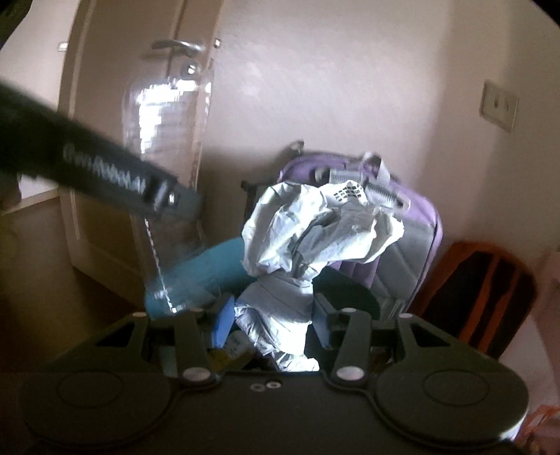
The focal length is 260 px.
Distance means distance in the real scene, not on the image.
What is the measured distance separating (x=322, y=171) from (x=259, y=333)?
0.310 meters

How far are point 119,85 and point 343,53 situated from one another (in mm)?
673

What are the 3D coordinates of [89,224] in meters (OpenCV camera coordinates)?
(-0.789, -0.055, 0.908)

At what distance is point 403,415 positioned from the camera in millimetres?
39

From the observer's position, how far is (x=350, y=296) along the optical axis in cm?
33.5

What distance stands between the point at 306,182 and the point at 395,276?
8.33 inches

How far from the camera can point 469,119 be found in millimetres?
388

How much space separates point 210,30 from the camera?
491 mm

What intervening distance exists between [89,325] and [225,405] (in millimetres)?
1153

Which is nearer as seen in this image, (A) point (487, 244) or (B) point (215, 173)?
(A) point (487, 244)

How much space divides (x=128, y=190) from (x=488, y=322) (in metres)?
0.614

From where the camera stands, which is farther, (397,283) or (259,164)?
(259,164)

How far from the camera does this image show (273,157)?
653mm

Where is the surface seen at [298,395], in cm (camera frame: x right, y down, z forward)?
(0.5, 3.5, 5.0)

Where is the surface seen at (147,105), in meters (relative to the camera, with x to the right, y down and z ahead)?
(-0.065, -0.067, 0.109)

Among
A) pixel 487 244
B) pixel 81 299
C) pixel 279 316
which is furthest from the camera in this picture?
pixel 81 299

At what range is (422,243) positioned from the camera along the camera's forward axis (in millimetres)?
361

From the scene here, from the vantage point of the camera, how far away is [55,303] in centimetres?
85.4

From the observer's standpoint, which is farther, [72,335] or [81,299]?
[81,299]

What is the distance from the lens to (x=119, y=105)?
65.2cm

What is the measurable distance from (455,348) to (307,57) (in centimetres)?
65.0

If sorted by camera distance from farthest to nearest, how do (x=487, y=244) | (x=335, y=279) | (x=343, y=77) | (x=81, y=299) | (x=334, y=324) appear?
(x=81, y=299) > (x=343, y=77) > (x=487, y=244) > (x=335, y=279) > (x=334, y=324)

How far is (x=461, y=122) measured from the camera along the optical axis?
400mm
